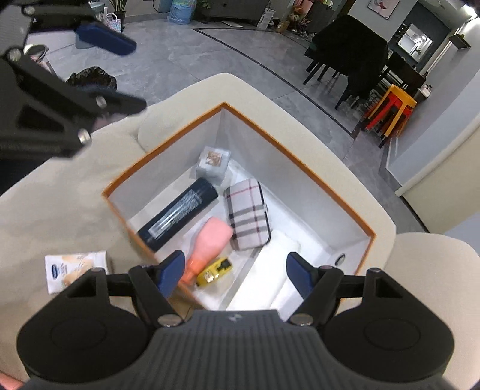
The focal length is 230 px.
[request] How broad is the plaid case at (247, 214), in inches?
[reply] about 2.4 in
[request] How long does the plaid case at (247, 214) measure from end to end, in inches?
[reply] about 4.1 in
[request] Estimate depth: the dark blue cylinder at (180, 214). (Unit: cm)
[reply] about 30.9 cm
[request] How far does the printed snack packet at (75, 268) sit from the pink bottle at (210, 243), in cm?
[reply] about 19.6 cm
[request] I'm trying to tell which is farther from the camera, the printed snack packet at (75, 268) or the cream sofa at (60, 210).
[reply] the cream sofa
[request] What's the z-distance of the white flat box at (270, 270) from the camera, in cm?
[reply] about 30.5 cm
